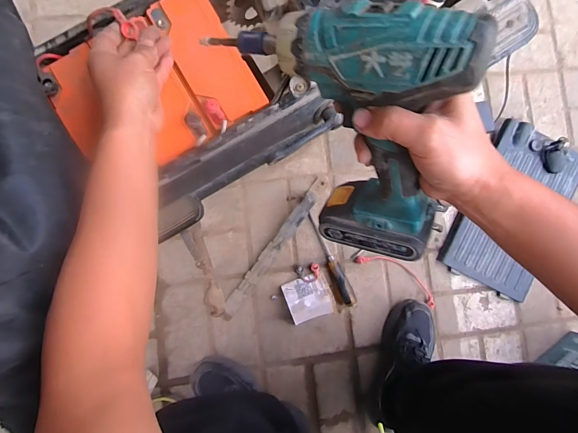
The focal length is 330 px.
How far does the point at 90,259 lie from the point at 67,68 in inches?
10.46

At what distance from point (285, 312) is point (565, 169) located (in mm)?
703

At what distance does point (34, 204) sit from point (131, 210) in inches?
3.36

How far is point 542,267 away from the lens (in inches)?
10.68

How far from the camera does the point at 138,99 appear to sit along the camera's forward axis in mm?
318

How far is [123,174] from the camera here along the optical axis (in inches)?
12.07

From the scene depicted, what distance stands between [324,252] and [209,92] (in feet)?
1.418

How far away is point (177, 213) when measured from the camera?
42.9 cm

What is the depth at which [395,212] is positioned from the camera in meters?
0.298

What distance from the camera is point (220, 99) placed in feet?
1.326

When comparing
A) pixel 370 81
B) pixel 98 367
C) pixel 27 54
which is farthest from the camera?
pixel 27 54

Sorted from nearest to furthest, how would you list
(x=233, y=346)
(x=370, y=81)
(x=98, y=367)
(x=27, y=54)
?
(x=370, y=81)
(x=98, y=367)
(x=27, y=54)
(x=233, y=346)

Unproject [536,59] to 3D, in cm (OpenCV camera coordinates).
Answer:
(60.1, -38.1, 79.8)

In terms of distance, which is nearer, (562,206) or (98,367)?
(562,206)

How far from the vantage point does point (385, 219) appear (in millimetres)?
303

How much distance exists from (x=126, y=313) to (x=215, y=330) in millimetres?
421

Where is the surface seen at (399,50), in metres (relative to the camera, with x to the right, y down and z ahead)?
(0.069, -0.104, 0.206)

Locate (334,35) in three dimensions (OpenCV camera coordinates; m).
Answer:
(0.031, -0.121, 0.220)

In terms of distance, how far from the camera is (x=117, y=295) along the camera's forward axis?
0.976ft

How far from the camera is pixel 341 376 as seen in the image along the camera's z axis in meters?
0.714

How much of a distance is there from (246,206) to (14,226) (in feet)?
1.504

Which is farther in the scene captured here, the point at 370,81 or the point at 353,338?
the point at 353,338

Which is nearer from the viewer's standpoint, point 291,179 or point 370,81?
point 370,81
